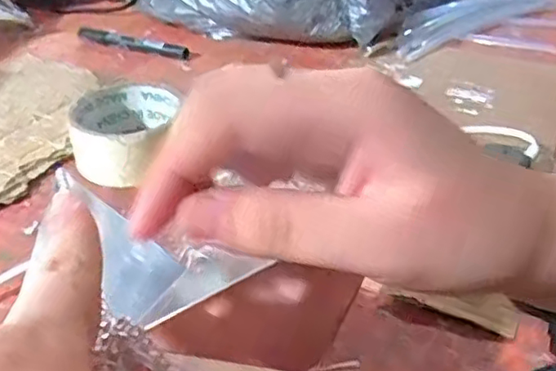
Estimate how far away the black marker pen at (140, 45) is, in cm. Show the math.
Edge pixels: (78, 32), (190, 54)
True size across the line of sight ~ 12.2 cm
Size in the image = sqrt((190 - 78)**2 + (54 - 32)**2) = 114 px
Focal length ~ 610 px
Depth = focal length * true size / size in the image = 610 * 12.2 / 114 = 65.3 cm
